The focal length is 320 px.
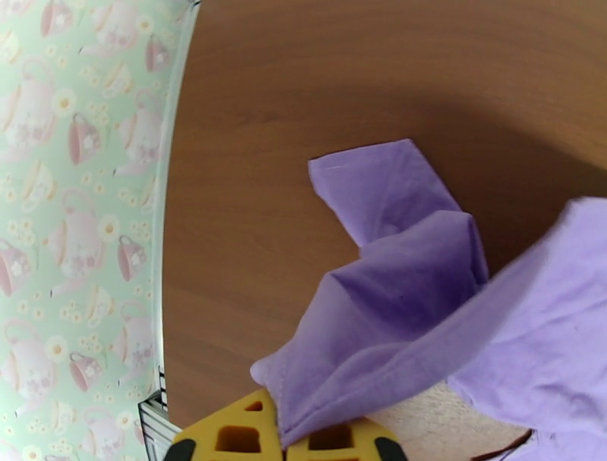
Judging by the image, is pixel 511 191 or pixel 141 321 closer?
pixel 511 191

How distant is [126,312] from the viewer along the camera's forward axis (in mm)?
432

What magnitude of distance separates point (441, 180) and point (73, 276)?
0.440 meters

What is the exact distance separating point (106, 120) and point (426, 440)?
54.6cm

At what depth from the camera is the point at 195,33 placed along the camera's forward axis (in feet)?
1.227

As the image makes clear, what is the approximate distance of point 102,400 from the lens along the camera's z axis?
15.08 inches

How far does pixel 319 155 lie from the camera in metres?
0.298

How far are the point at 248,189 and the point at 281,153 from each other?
53 mm

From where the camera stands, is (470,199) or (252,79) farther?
(252,79)

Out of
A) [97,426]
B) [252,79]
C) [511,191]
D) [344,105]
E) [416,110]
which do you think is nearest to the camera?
[511,191]

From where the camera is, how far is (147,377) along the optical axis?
47.0 cm

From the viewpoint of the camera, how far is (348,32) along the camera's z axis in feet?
0.910

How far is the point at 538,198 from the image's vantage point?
207 millimetres

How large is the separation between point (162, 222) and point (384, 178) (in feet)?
0.964

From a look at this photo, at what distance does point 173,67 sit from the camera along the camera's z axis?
0.440 metres

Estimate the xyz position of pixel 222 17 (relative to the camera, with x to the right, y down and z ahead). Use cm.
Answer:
(-9.3, -30.6, 35.1)

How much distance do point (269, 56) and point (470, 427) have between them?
0.451 meters

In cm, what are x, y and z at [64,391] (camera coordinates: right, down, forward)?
(-32.1, 21.7, 32.1)

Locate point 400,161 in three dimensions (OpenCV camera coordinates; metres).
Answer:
(0.097, -0.068, 0.260)

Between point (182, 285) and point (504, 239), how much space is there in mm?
359

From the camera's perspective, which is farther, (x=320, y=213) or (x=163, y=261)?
(x=163, y=261)

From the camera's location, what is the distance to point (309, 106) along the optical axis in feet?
0.987

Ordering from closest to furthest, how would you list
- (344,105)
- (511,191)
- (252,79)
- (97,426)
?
1. (511,191)
2. (344,105)
3. (252,79)
4. (97,426)
